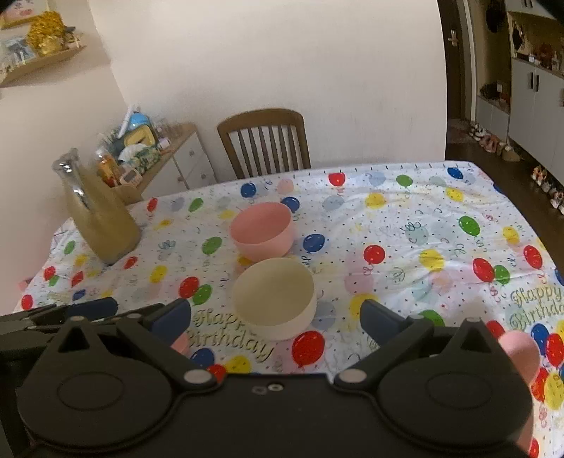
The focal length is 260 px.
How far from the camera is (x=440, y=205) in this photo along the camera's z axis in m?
0.444

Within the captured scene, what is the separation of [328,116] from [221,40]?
0.629 m

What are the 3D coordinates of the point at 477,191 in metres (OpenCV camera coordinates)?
(0.439, -0.105, 0.442)

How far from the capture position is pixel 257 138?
4.119 feet

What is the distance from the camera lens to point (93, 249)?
542 mm

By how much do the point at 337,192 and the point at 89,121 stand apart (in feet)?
3.751

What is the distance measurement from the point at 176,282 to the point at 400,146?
48.81 inches

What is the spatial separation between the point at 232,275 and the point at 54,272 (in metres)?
0.561

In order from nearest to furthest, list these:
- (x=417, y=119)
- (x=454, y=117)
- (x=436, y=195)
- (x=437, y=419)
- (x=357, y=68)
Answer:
(x=437, y=419) < (x=436, y=195) < (x=357, y=68) < (x=417, y=119) < (x=454, y=117)

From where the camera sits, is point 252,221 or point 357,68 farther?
point 357,68

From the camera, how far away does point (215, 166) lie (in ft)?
4.543

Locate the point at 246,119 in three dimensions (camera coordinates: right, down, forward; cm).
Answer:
(-14.4, -56.7, 115.0)

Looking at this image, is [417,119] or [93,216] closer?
[93,216]

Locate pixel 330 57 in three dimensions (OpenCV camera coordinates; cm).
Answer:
(23.9, -80.7, 94.5)

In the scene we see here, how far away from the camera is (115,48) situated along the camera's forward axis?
89.3 centimetres

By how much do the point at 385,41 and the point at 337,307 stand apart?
3.811 ft

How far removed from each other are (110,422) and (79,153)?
1.112 metres

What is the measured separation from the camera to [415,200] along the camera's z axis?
1.546 ft

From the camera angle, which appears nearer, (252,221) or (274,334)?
(274,334)

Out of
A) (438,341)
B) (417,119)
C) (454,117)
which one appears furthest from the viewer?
(454,117)

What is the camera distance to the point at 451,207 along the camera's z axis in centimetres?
43.3

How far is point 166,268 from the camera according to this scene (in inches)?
19.79

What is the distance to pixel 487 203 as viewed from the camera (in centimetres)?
41.2
